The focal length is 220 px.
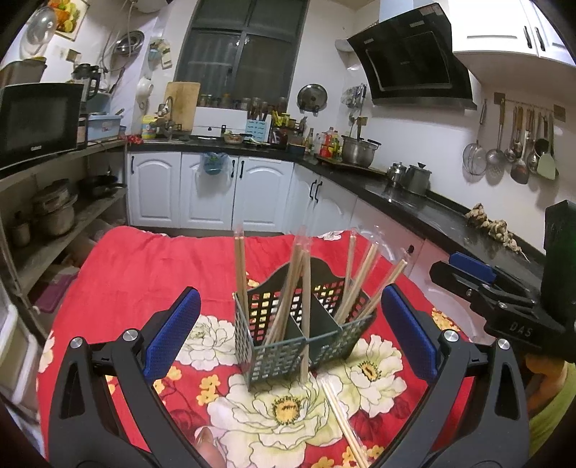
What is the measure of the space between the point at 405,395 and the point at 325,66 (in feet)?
8.107

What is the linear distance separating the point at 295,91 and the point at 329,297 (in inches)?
82.41

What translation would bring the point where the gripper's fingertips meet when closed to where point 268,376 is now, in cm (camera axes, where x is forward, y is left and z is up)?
(11.1, 2.5, -15.6)

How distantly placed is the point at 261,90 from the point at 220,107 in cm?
44.4

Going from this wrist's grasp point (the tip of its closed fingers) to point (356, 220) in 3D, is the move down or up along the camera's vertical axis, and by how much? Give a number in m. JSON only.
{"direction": "up", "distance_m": 0.069}

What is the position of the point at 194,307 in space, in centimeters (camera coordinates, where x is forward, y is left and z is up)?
(10.0, 4.7, -4.0)

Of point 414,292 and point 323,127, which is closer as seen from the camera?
point 414,292

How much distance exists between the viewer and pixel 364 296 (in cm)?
28.9

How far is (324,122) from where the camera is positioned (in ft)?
6.678

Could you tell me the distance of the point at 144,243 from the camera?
479mm

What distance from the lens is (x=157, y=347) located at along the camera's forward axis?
63mm

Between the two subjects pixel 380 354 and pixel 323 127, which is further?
pixel 323 127

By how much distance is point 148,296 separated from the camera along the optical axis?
1.090 feet

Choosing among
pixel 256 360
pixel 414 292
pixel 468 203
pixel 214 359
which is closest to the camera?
pixel 256 360

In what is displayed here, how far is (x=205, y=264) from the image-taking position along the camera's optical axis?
0.466 m

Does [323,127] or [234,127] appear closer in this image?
[234,127]

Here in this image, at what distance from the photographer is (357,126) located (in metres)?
1.753

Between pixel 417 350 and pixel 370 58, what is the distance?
68.22 inches

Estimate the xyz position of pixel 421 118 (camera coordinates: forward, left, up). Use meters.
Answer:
(1.089, -0.845, 0.698)

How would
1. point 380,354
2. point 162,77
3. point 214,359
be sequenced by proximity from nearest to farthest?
point 214,359, point 380,354, point 162,77

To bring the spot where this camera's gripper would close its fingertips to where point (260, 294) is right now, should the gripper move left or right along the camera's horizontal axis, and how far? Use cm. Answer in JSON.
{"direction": "left", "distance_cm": 3.2}

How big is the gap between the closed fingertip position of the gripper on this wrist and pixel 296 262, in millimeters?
120

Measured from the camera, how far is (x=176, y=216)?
1.533 meters

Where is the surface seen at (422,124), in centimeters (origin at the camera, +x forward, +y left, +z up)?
(108.6, -84.1, 65.4)

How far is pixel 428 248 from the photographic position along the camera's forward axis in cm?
54.3

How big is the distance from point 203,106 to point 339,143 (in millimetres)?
1307

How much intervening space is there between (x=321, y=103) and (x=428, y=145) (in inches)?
48.72
